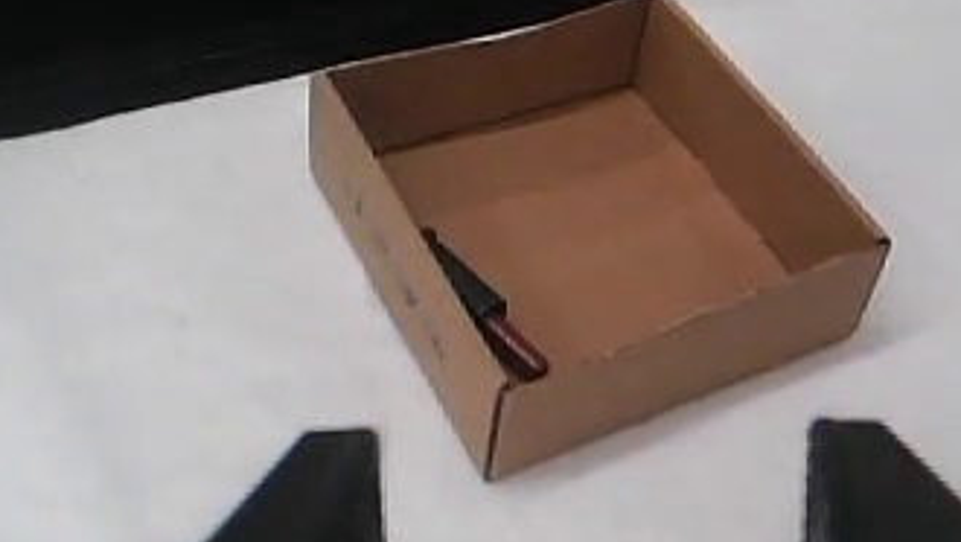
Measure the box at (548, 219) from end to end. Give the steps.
Physical size ≈ 15.5 cm
Edge pixels: (377, 289), (785, 124)
Size in pixels = √((785 − 377)² + (289 − 124)²) = 440 px
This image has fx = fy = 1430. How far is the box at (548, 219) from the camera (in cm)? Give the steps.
Depth = focal length × physical size / size in pixels = 1430 × 15.5 / 440 = 50.4 cm
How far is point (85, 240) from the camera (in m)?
0.49
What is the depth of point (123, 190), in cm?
51.2
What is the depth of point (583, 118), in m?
0.57
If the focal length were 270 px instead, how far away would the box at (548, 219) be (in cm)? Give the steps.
Depth = focal length × physical size / size in pixels = 270 × 15.5 / 440 = 9.5 cm
